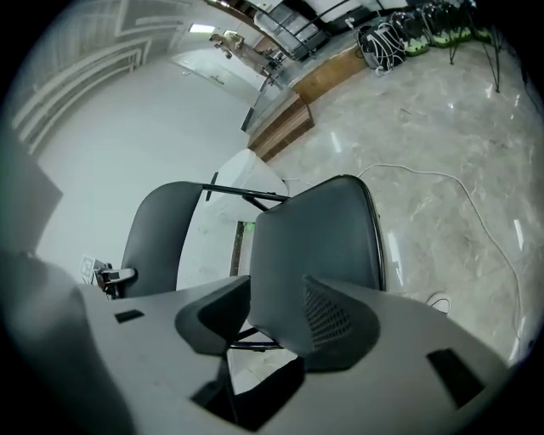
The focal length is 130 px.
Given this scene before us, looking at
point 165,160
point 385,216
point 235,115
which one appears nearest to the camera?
point 385,216

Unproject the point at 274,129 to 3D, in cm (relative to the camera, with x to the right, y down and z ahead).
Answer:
(3.7, -104.1, 144.1)

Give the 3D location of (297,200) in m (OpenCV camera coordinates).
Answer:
(0.071, -0.033, 0.348)

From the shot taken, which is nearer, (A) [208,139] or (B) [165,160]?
(B) [165,160]

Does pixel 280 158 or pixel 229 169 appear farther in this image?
pixel 280 158

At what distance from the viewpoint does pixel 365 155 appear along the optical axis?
624 millimetres

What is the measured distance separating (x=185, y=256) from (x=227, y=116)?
80.11 inches

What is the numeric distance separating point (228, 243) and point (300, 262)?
1140 millimetres

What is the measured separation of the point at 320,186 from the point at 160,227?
45.6 centimetres

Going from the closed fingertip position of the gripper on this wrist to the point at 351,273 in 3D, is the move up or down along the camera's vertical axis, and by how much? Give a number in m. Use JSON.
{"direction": "down", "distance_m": 0.049}

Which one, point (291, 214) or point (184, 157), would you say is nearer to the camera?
point (291, 214)

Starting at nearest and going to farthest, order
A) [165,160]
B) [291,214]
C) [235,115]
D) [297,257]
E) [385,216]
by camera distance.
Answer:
[297,257], [291,214], [385,216], [165,160], [235,115]

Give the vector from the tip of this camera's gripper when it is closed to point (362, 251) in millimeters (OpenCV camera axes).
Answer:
(156, 11, 75)

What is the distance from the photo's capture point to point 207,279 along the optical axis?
1046 mm

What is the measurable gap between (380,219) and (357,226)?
0.452 m

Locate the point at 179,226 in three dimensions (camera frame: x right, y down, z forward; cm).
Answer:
(-27.0, 3.9, 32.9)

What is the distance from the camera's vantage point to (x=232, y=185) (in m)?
0.741

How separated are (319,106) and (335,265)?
1.548 metres

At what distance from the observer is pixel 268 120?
149.0cm

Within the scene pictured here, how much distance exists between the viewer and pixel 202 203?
119.8cm

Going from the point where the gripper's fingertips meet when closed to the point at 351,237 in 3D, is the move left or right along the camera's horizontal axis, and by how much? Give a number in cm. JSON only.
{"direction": "right", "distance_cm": 14.8}

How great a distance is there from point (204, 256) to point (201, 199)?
1.837 ft

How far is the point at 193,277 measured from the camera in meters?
0.973

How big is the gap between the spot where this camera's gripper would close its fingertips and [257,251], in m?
0.338

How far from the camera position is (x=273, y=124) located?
138.4 centimetres

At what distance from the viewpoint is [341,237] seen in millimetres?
221

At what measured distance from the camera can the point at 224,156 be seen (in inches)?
59.27
